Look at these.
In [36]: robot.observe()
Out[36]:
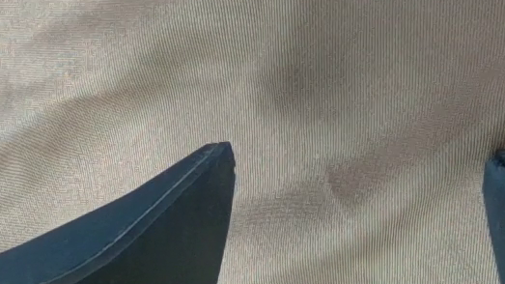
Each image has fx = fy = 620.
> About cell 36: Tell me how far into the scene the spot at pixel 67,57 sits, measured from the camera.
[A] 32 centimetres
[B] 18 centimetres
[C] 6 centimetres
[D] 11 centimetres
[B]
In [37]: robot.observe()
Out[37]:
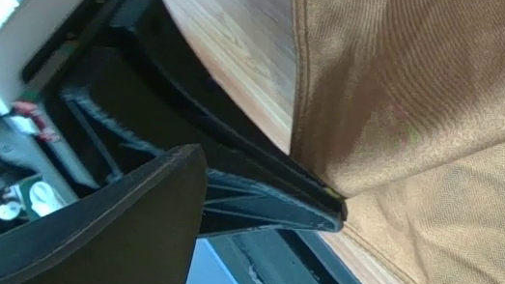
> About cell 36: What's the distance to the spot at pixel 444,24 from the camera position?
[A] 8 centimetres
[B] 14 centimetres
[B]
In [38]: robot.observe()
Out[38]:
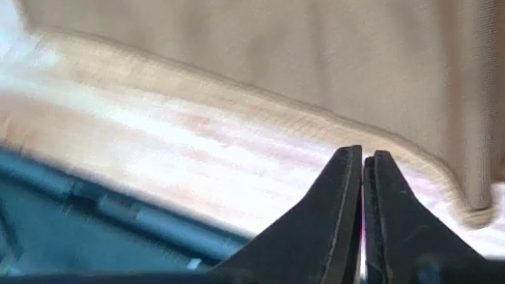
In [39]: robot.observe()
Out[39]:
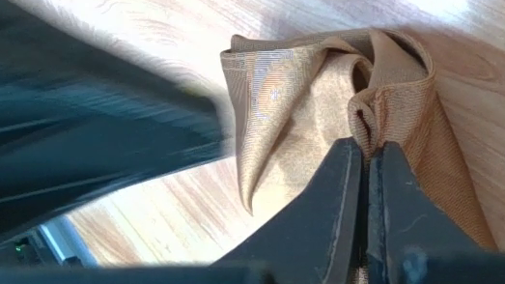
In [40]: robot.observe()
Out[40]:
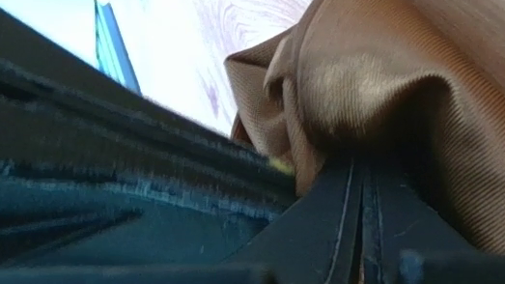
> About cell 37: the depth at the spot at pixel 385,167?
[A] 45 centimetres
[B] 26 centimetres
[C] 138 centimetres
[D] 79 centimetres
[B]
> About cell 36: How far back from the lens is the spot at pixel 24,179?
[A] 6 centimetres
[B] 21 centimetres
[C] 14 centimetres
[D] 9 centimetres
[B]
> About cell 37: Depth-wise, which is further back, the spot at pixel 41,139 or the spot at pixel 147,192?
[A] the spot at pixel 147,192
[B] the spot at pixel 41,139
[B]
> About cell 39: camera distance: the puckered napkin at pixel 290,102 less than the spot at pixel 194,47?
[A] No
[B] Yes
[B]
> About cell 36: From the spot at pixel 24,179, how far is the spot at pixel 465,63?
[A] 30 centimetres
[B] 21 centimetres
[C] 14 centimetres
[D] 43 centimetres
[C]
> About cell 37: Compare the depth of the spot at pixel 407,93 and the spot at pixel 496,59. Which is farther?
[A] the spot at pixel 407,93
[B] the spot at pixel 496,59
[A]
